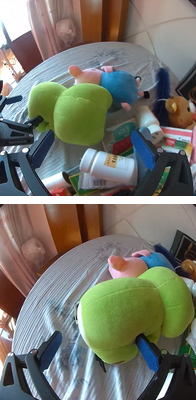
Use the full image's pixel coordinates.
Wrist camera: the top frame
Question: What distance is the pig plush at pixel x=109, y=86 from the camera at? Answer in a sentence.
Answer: The pig plush at pixel x=109, y=86 is at a depth of 205 mm.

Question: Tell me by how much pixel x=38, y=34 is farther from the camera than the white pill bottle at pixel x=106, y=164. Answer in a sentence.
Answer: Along the optical axis, pixel x=38, y=34 is offset behind the white pill bottle at pixel x=106, y=164 by 676 mm.

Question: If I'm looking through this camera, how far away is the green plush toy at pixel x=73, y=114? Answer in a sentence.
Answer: The green plush toy at pixel x=73, y=114 has a depth from the camera of 139 mm.

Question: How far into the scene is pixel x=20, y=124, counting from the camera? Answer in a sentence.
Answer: The camera sees pixel x=20, y=124 at a depth of 117 mm.

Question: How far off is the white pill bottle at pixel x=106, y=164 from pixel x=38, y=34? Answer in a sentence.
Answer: The 3D distance between pixel x=38, y=34 and the white pill bottle at pixel x=106, y=164 comes to 1362 mm.

